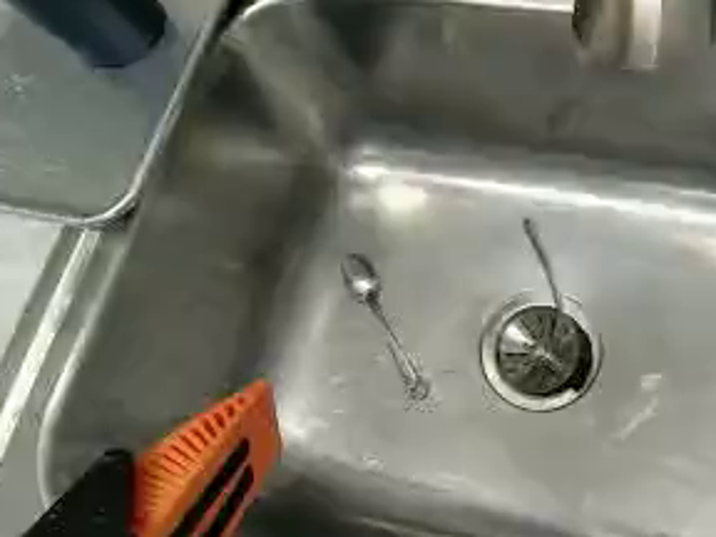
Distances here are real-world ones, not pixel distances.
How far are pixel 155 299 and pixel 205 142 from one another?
11.7 cm

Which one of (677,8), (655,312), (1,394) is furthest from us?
(655,312)

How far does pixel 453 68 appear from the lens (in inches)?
19.30

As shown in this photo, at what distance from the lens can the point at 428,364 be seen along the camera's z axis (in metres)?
0.563

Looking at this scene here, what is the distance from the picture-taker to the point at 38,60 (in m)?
0.507

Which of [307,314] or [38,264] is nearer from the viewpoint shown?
[38,264]

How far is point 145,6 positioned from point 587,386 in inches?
18.18

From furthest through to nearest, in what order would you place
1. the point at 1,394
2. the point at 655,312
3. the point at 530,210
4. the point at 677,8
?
the point at 530,210, the point at 655,312, the point at 1,394, the point at 677,8

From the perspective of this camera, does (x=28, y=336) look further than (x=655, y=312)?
No

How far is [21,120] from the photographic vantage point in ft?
1.628

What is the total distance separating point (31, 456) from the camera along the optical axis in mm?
424

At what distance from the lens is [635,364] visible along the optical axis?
50.0cm

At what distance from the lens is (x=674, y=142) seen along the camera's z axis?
470 mm

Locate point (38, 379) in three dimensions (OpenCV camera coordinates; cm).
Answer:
(-19.7, 7.1, 44.0)

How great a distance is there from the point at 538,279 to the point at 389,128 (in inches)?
8.19

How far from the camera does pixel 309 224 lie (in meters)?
0.609

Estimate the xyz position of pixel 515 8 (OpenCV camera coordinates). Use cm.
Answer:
(11.3, -18.9, 41.4)

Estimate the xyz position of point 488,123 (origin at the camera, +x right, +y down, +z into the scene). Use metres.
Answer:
(0.120, -0.135, 0.537)

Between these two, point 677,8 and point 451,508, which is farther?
point 451,508

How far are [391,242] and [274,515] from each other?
262mm

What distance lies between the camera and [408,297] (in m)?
0.584

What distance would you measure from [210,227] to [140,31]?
0.147 m

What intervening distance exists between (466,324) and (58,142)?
1.150 ft
